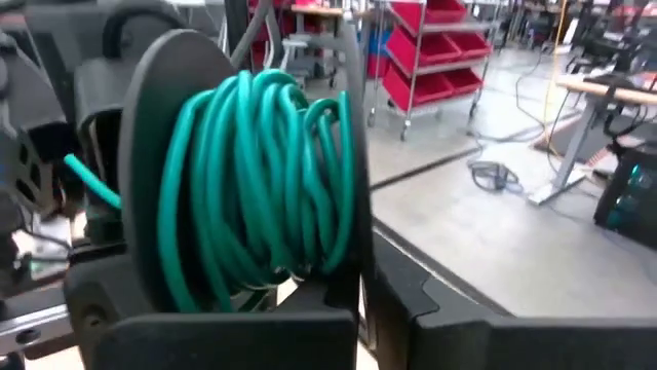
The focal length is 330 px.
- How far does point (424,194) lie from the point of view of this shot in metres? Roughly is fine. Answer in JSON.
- {"value_m": 2.2}
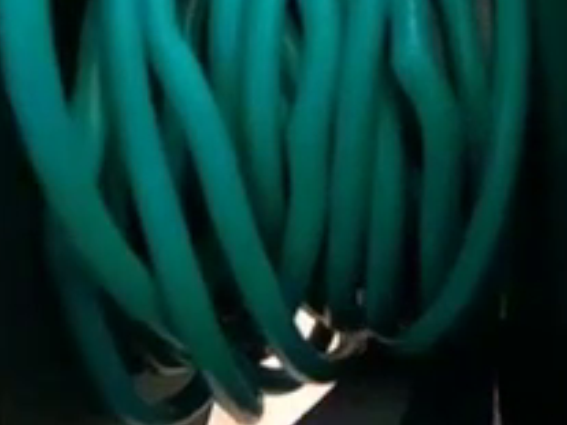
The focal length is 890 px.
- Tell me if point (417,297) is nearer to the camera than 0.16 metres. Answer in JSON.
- {"value": true}
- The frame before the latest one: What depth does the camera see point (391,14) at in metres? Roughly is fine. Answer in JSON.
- {"value_m": 2.9}
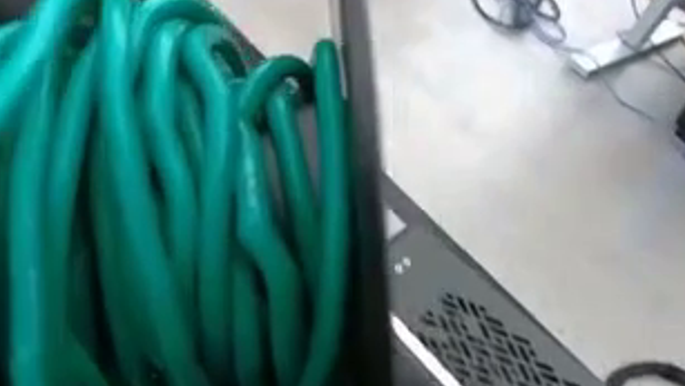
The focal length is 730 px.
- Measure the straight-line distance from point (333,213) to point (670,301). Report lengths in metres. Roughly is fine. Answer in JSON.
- {"value_m": 1.8}
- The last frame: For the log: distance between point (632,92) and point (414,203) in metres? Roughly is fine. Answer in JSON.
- {"value_m": 1.1}
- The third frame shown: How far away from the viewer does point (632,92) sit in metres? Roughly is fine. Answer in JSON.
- {"value_m": 2.3}
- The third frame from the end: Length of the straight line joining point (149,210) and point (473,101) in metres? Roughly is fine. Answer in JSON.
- {"value_m": 3.9}
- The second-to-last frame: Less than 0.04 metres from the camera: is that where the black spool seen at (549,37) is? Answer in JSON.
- {"value": false}
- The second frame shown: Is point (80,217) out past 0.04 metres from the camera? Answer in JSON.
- {"value": true}
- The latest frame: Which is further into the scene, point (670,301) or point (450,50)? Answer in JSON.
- {"value": "point (450,50)"}
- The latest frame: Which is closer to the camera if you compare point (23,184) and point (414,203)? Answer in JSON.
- {"value": "point (23,184)"}
